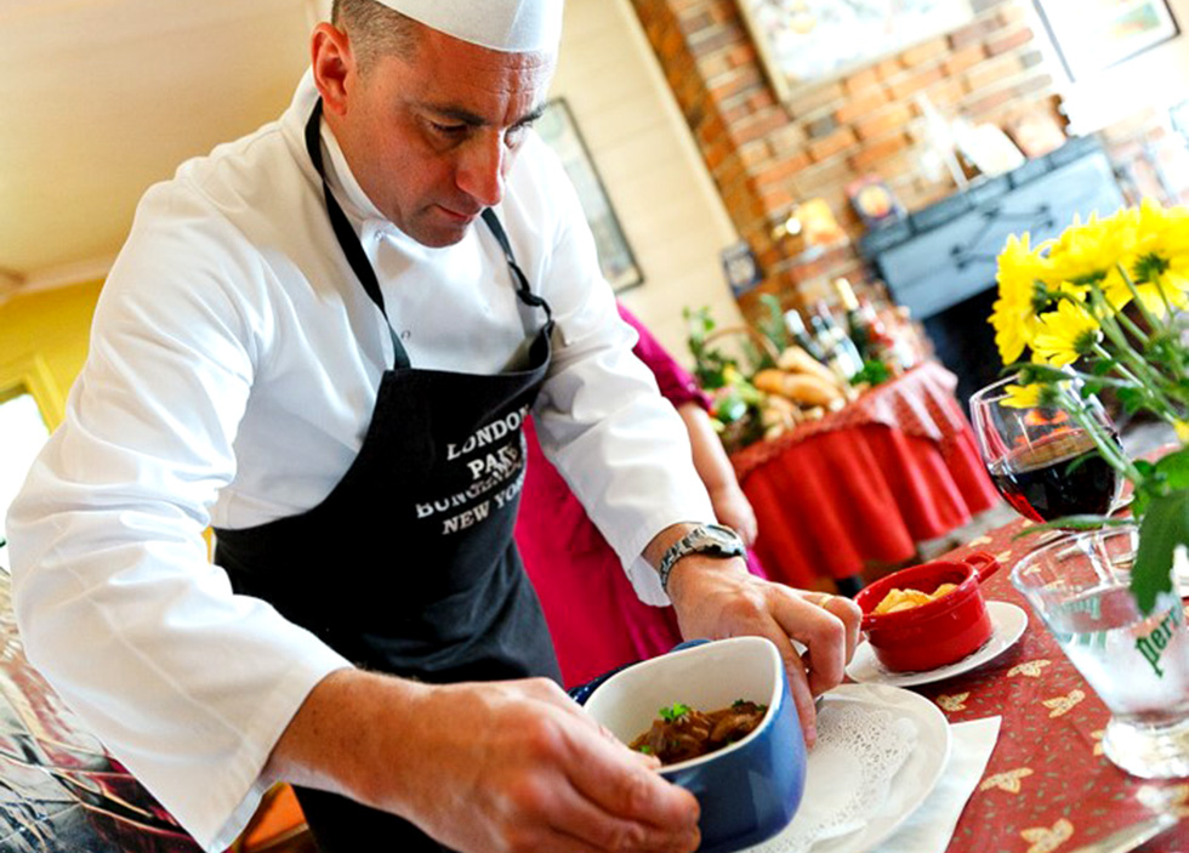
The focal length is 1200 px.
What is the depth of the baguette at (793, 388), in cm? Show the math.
Endpoints: (753, 383), (843, 396)
Real span ≈ 27.0 cm
Span in the image = √((843 − 753)² + (396 − 383)²) = 91 px
Distance from the camera = focal length × real span ÷ span in the image = 1200 × 27.0 ÷ 91 = 356.0 cm
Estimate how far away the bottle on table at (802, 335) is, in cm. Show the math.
Endpoints: (785, 310), (819, 361)
Real span ≈ 20.0 cm
Span in the image = √((819 − 785)² + (361 − 310)²) = 61 px
Distance from the camera = focal length × real span ÷ span in the image = 1200 × 20.0 ÷ 61 = 393.4 cm
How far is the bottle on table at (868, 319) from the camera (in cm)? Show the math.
Endpoints: (834, 280), (899, 372)
Real span ≈ 36.8 cm
Span in the image = √((899 − 834)² + (372 − 280)²) = 113 px
Distance from the camera = focal length × real span ÷ span in the image = 1200 × 36.8 ÷ 113 = 390.8 cm
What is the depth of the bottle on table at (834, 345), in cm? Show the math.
Endpoints: (815, 306), (858, 373)
Real span ≈ 25.5 cm
Span in the image = √((858 − 815)² + (373 − 306)²) = 80 px
Distance from the camera = focal length × real span ÷ span in the image = 1200 × 25.5 ÷ 80 = 382.5 cm
